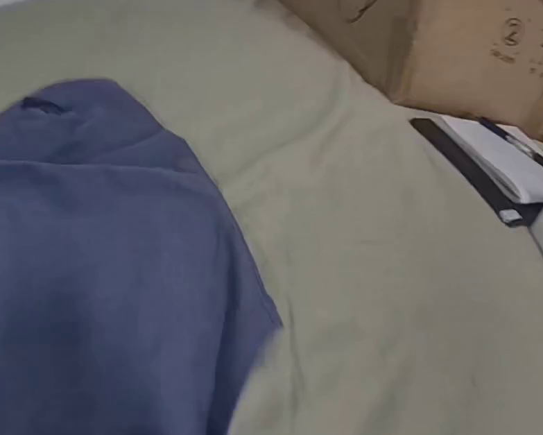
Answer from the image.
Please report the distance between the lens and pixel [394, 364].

roughly 0.222 meters

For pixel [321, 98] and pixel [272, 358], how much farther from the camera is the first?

roughly 0.231 meters

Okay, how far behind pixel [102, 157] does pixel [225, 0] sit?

roughly 0.405 meters

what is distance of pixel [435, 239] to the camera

roughly 0.310 meters

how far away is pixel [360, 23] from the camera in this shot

roughly 0.524 meters

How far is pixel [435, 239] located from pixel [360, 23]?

roughly 0.353 meters

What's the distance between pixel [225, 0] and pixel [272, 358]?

roughly 0.700 meters

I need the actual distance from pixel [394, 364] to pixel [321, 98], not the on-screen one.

roughly 0.302 meters

